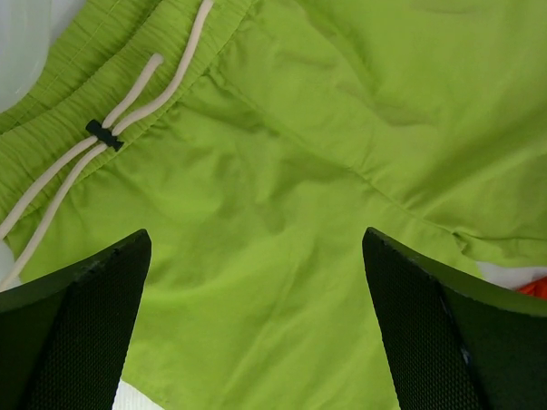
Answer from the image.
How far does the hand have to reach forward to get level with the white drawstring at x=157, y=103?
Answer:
10.7 cm in the pointing direction.
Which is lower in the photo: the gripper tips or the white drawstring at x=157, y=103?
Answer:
In the photo, the gripper tips appear lower than the white drawstring at x=157, y=103.
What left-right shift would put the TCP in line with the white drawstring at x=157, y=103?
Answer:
6.6 cm to the left, roughly.
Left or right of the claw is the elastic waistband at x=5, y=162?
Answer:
left
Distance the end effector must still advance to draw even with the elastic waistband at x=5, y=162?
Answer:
Roughly 6.0 cm.
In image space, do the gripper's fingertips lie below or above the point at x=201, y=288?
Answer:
In the 2D image, the gripper's fingertips are above the point at x=201, y=288.
